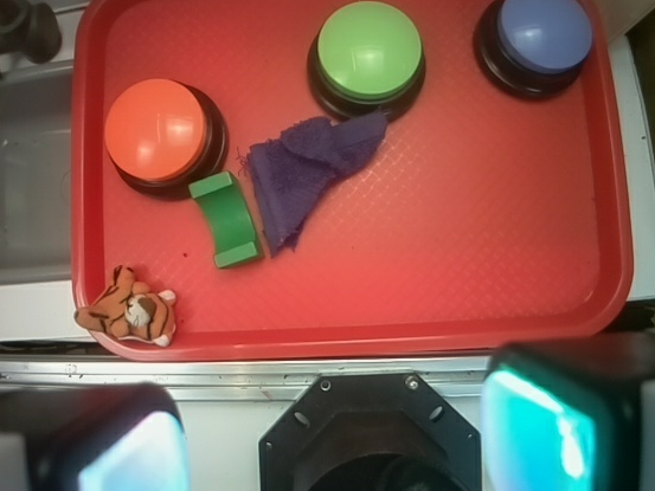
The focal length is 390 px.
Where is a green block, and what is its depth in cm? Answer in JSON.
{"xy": [228, 218], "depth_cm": 27.1}
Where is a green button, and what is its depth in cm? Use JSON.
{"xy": [370, 55], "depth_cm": 25.6}
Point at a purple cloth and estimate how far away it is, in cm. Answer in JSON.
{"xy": [306, 173], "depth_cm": 26.8}
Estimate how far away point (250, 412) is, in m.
0.278
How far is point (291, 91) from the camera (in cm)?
28.9
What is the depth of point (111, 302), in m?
0.262
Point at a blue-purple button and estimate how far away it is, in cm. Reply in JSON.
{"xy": [541, 31], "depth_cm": 26.6}
